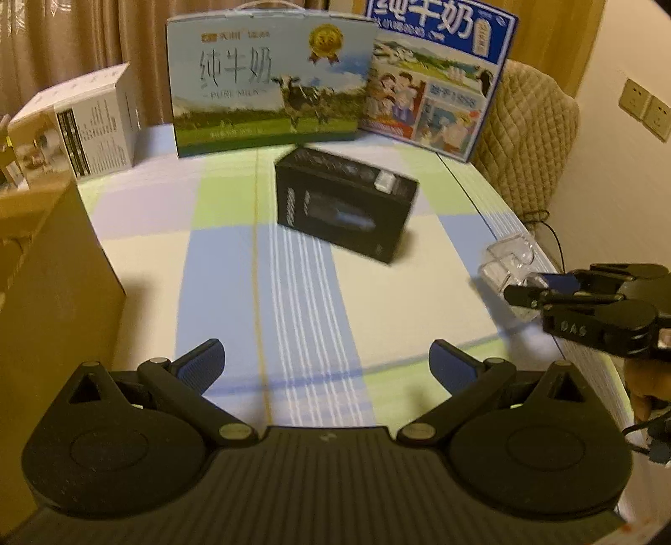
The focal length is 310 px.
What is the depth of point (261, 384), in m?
0.21
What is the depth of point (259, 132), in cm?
40.0
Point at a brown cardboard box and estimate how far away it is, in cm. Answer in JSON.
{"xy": [61, 292], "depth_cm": 13.8}
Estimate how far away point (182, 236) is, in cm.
29.6
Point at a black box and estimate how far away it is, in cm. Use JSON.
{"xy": [355, 205], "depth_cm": 27.0}
